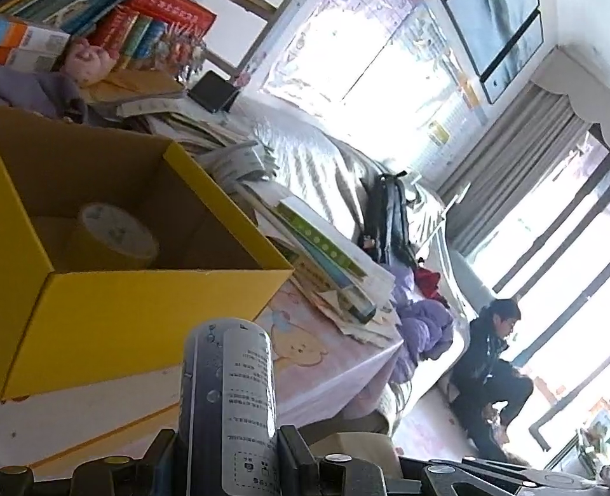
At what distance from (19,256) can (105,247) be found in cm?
16.3

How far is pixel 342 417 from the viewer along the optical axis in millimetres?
914

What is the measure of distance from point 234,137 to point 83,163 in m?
0.392

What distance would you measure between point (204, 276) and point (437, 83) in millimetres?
2350

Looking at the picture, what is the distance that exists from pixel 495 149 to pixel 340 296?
3368 mm

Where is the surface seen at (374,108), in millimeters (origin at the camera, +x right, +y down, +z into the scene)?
(324, -632, 2074)

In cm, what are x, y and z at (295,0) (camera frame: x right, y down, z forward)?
(-0.2, -51.4, 89.1)

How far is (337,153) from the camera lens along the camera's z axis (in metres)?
1.750

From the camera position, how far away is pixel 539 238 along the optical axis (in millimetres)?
3636

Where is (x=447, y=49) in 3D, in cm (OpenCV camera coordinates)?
(72.5, -99.4, 214.4)

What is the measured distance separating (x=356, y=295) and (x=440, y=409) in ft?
7.468

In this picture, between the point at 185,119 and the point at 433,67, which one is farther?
the point at 433,67

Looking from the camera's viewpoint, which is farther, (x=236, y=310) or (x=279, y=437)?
(x=236, y=310)

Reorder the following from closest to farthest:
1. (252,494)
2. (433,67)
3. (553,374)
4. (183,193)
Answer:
(252,494)
(183,193)
(433,67)
(553,374)

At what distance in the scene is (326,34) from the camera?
1.511 m

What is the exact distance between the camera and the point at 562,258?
11.775ft

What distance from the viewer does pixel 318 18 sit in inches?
56.42

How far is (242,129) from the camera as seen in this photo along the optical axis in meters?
0.910

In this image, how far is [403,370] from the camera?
1396 mm

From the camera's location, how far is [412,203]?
2.651 m

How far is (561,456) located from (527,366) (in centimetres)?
82.7

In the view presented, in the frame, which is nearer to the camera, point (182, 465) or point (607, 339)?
point (182, 465)

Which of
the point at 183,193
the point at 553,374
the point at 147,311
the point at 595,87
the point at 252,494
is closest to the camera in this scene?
the point at 252,494
